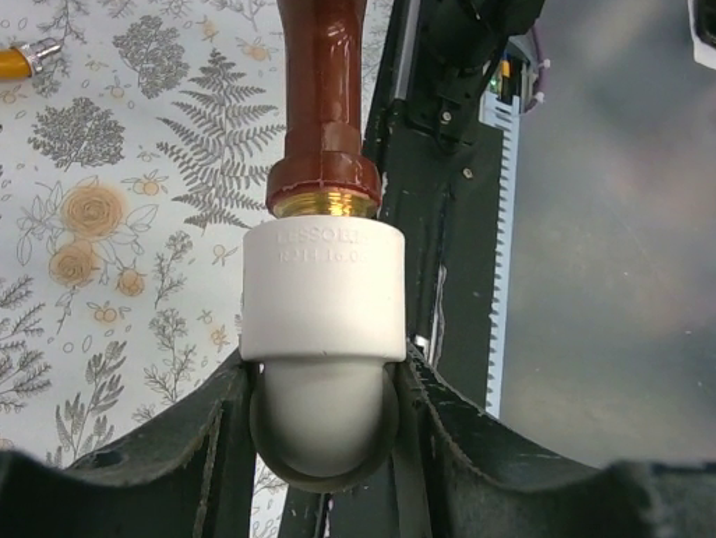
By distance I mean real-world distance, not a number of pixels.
Point 600,278 and point 525,338 are 11 cm apart.
The estimated depth of point 413,157 from the camera is 48 cm.
Between point 260,257 and point 27,41, the greater distance from the camera belongs to point 27,41.
Taking depth into account, point 413,157 and point 260,257 are 38 cm apart.
Measured from the camera, point 542,25 sits behind point 525,338 by 13 cm.
The distance between the lens and point 600,278 is 51 cm.
The distance between the lens and point 438,347 is 43 cm.
